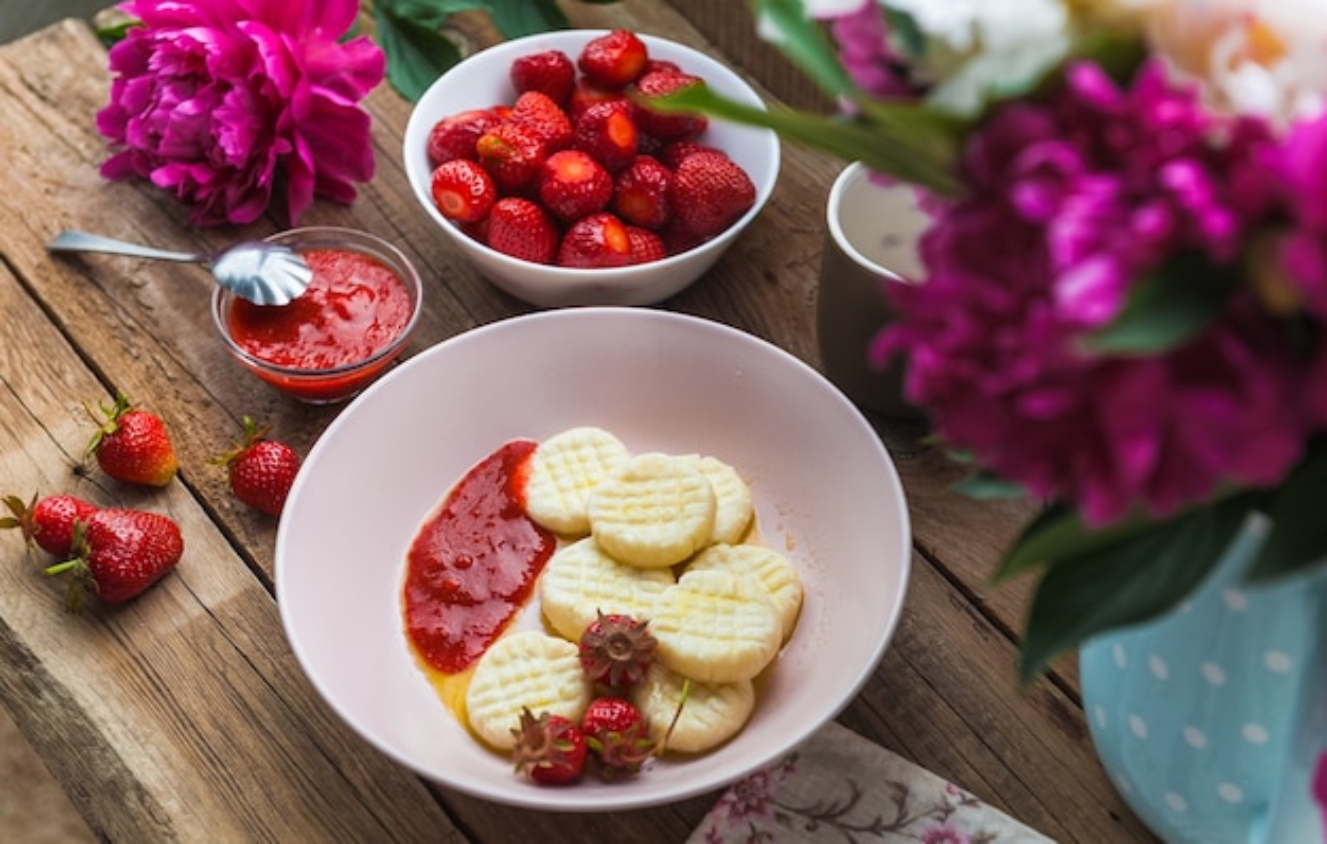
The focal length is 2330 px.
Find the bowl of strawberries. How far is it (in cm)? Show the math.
Pixel: (586, 166)
Opposite edges: (403, 149), (772, 183)
Apparent size = √((772 − 403)² + (183 − 149)²) = 371 px
Real size ≈ 14.9 cm
Distance from the camera = focal length × real size / apparent size = 2330 × 14.9 / 371 = 93.6 cm
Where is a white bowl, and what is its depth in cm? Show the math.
Pixel: (645, 410)
Opposite edges: (276, 550), (899, 493)
Apparent size = √((899 − 276)² + (550 − 493)²) = 626 px
Real size ≈ 23.0 cm
Distance from the camera = focal length × real size / apparent size = 2330 × 23.0 / 626 = 85.6 cm
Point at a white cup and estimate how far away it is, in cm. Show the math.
Pixel: (863, 280)
Opposite edges: (861, 408), (870, 170)
Apparent size = √((870 − 861)² + (408 − 170)²) = 238 px
Real size ≈ 9.1 cm
Distance from the camera = focal length × real size / apparent size = 2330 × 9.1 / 238 = 89.1 cm
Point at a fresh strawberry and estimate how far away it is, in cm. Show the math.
Pixel: (119, 554)
Opposite edges: (49, 575), (179, 529)
Apparent size = √((179 − 49)² + (575 − 529)²) = 138 px
Real size ≈ 5.0 cm
Distance from the camera = focal length × real size / apparent size = 2330 × 5.0 / 138 = 84.4 cm
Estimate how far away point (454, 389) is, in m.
0.879
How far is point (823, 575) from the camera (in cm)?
84.3
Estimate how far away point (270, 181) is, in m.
0.956
